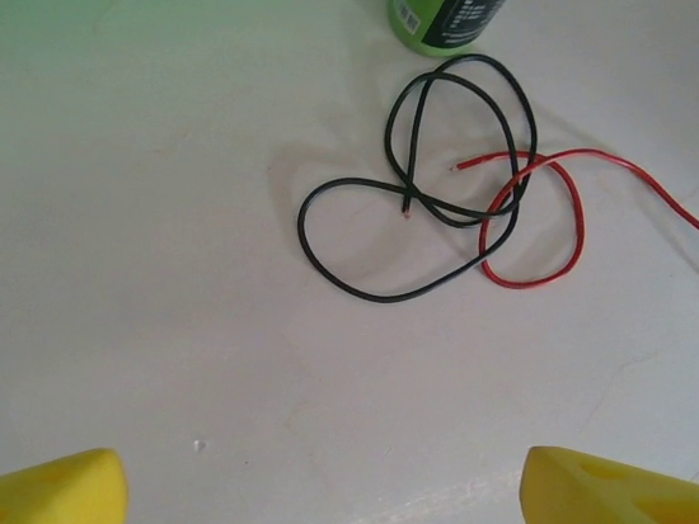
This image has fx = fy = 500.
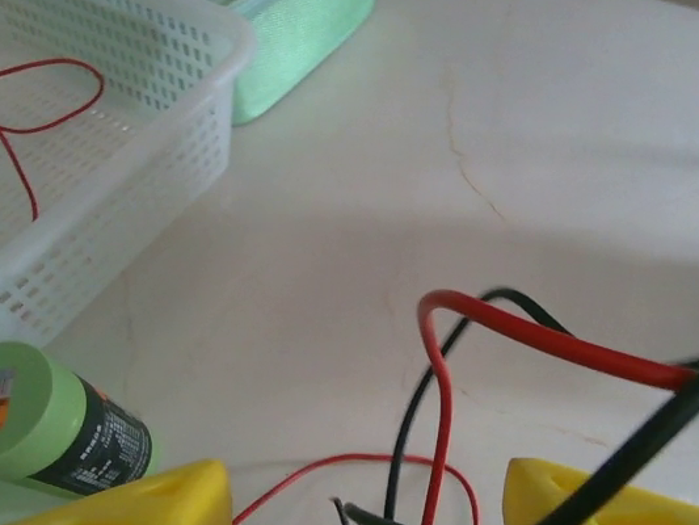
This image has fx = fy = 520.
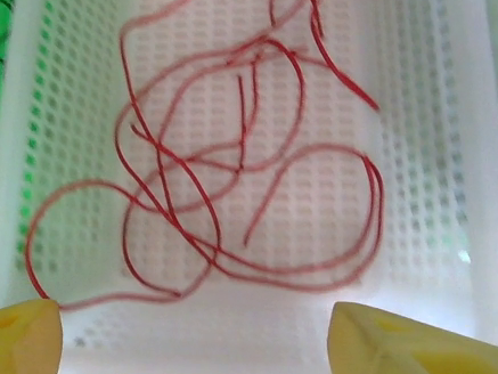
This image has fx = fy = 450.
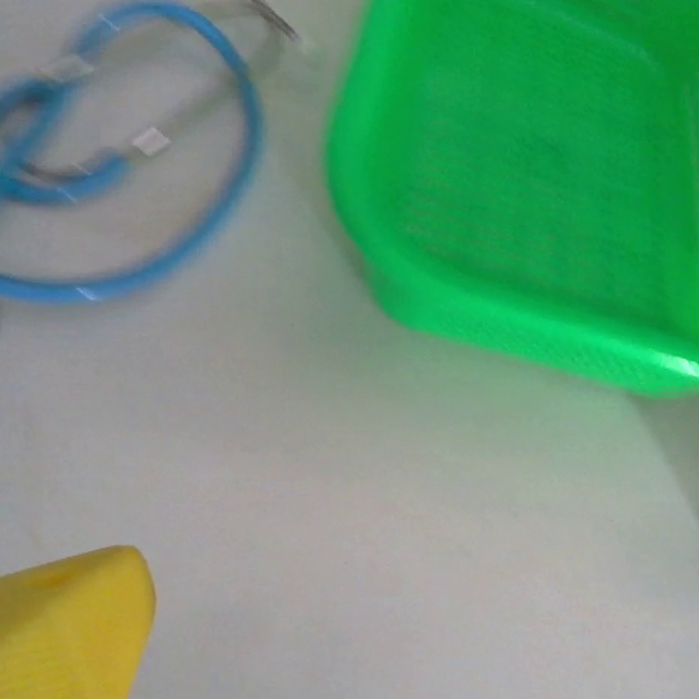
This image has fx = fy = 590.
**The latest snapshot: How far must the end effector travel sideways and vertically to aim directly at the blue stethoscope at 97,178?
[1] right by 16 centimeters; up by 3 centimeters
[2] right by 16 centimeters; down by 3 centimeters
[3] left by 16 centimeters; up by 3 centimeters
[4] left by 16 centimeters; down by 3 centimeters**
3

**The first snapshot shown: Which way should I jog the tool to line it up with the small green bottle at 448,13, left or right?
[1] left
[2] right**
2

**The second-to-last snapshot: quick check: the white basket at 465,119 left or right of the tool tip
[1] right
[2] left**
1

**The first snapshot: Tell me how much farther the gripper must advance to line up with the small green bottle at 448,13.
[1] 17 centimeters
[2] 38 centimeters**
1

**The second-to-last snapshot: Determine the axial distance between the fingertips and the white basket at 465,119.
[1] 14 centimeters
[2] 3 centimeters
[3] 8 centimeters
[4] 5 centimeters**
1

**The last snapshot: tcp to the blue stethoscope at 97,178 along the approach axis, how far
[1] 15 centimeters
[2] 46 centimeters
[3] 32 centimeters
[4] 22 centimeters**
4

